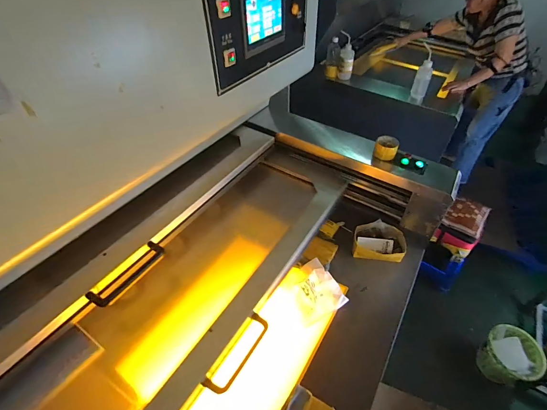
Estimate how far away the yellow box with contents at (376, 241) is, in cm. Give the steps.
Edge pixels: (353, 241), (406, 241)
Physical size ≈ 20.7 cm
Apparent size = 406 - 353 = 53 px
Focal length ≈ 290 px
Depth = focal length * physical size / apparent size = 290 * 20.7 / 53 = 113.3 cm
